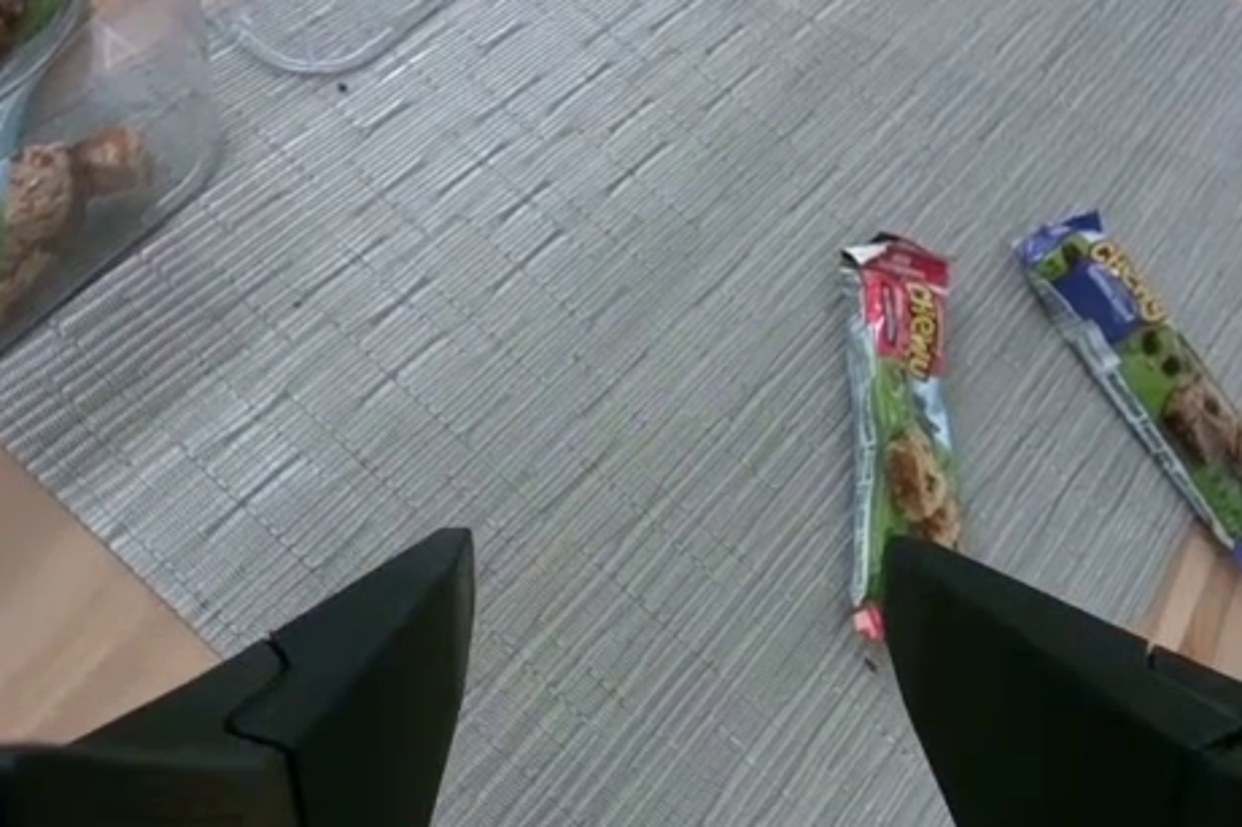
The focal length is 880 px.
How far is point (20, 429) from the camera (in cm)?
25.3
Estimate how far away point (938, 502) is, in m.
0.279
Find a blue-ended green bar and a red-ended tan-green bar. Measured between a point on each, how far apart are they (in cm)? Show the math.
Blue-ended green bar: at (1162, 381), depth ≈ 31.8 cm
Red-ended tan-green bar: at (906, 421), depth ≈ 28.9 cm
Offset in the image plane ≈ 10.5 cm
Depth offset = 31.8 − 28.9 = 2.9 cm
Total distance = √(offset in the image plane² + depth offset²) = √(10.5² + 2.9²) = 10.9 cm
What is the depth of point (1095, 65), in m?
0.390
